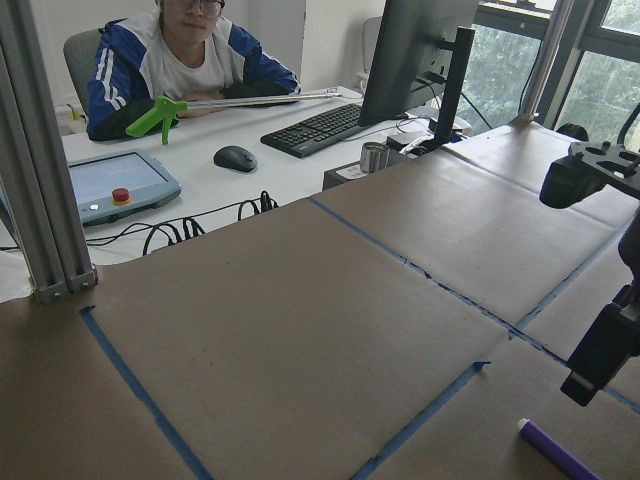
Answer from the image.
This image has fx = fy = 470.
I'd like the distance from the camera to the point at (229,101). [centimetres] The camera sees the point at (229,101) at a depth of 131.9 cm.
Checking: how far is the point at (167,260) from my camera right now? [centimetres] Looking through the camera, the point at (167,260) is about 63.2 cm away.
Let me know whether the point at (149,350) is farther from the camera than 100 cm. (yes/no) No.
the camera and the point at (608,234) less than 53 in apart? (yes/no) Yes.
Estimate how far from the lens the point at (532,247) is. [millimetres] The camera sees the point at (532,247) at a depth of 753 mm.
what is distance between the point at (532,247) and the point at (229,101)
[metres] A straight line from the point at (532,247) to the point at (229,101) would be 0.921 m long.
